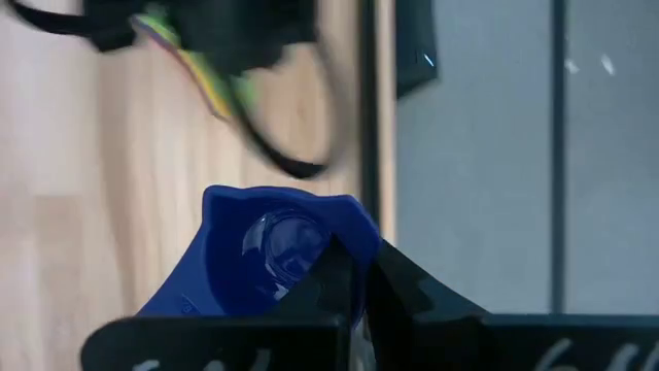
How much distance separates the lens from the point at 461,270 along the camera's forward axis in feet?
4.279

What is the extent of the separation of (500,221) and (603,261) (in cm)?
51.5

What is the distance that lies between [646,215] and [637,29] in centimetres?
77.9

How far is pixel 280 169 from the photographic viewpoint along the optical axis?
0.374 meters

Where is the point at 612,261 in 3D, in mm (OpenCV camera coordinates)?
(1211, 312, 1401)

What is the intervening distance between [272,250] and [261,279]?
0.034ft

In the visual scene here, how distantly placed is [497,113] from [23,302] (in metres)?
1.430

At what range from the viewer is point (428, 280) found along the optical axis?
0.235 feet

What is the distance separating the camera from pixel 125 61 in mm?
344

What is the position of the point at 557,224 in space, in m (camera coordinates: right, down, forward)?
(0.947, 0.150, 1.357)

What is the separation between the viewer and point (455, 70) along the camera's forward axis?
4.154ft

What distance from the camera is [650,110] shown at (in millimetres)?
1396

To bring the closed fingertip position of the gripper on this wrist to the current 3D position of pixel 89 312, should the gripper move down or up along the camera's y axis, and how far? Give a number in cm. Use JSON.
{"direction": "down", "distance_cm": 11.4}

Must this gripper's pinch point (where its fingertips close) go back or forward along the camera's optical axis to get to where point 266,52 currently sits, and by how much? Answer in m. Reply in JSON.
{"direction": "forward", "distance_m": 0.061}

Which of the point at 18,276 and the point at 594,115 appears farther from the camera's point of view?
the point at 594,115

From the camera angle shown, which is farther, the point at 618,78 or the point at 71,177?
the point at 618,78

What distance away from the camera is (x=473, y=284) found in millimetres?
1314

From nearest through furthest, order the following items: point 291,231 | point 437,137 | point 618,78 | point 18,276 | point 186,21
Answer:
1. point 291,231
2. point 186,21
3. point 18,276
4. point 437,137
5. point 618,78

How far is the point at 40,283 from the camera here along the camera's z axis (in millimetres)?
341

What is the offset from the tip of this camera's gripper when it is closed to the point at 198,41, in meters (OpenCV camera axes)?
(-0.090, -0.109, 0.097)

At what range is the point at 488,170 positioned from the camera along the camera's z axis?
1.303m

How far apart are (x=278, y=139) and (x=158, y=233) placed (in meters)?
0.164

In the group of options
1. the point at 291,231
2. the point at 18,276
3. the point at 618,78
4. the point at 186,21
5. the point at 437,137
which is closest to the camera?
the point at 291,231

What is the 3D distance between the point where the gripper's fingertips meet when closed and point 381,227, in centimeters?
27.7

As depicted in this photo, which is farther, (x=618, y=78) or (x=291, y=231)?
(x=618, y=78)

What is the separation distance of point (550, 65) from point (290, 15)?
1532 millimetres

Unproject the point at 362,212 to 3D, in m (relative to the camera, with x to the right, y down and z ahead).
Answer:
(0.010, 0.007, 0.090)
